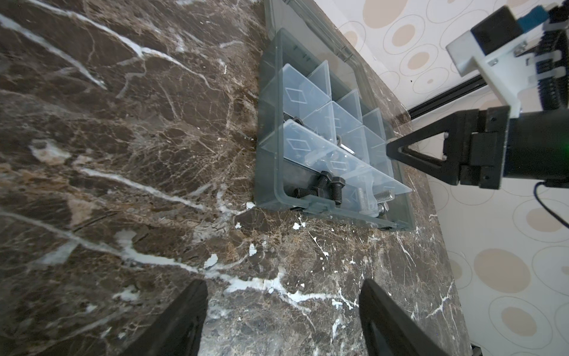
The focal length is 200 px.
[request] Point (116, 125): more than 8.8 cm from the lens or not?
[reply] Yes.
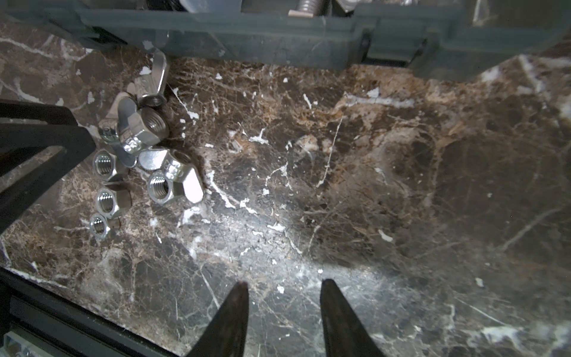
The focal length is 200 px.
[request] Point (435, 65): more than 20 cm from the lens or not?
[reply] No.
